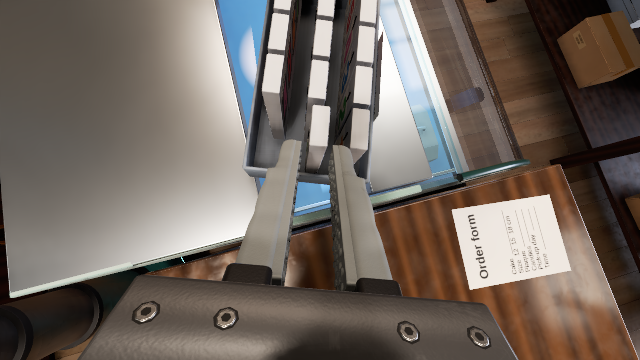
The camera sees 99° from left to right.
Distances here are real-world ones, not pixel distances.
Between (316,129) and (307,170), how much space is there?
0.076m

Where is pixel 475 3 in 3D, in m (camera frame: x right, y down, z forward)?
(1.009, -1.145, 1.774)

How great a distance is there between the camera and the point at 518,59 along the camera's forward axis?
1.728 meters

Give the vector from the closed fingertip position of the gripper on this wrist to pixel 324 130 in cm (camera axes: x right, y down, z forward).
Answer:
(0.6, -1.6, 0.7)

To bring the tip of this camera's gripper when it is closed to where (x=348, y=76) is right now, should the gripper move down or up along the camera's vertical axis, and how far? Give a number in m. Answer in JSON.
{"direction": "up", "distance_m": 0.065}

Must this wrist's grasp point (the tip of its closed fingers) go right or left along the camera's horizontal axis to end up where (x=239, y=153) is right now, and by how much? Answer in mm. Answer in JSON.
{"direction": "left", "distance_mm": 76}

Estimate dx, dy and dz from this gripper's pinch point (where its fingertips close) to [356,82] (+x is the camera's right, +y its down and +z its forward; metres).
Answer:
(0.027, -0.050, 0.015)

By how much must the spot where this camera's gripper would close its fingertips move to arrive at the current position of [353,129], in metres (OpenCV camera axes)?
(0.024, -0.017, 0.009)

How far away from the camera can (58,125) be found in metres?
0.257

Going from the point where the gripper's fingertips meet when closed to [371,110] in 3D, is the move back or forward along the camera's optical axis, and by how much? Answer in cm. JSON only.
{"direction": "forward", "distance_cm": 8.2}

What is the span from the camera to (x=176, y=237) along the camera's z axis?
24.9 centimetres

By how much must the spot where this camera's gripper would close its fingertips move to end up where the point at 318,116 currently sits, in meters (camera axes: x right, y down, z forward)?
(0.002, -0.026, 0.009)

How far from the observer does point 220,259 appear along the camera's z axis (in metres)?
0.475

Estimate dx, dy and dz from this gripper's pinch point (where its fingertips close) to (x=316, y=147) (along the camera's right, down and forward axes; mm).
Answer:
(0, -6, 8)

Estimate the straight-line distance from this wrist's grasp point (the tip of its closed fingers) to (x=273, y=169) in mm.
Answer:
46

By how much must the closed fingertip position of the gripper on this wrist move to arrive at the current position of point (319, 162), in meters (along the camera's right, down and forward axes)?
(0.002, 0.002, 0.046)

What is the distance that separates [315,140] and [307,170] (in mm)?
75

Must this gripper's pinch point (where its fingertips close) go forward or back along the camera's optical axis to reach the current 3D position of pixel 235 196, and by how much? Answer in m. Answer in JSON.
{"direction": "forward", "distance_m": 0.093}

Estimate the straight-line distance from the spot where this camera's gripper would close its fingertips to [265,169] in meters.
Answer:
0.078

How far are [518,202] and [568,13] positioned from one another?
1.730 meters
